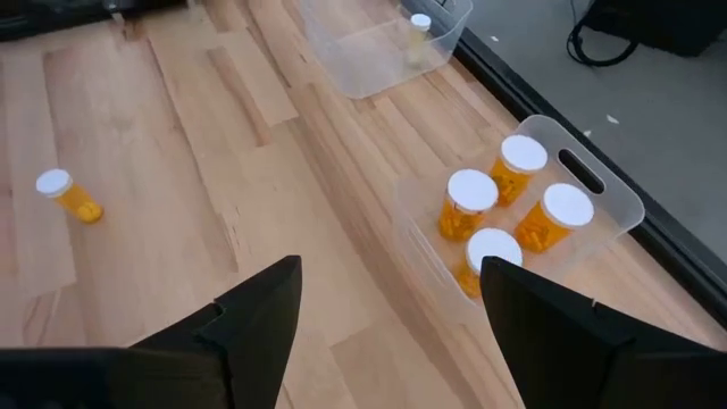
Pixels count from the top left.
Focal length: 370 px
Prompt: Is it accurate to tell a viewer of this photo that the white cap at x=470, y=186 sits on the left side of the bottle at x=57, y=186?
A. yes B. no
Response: B. no

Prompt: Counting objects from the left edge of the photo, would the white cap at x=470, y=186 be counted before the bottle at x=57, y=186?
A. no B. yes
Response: A. no

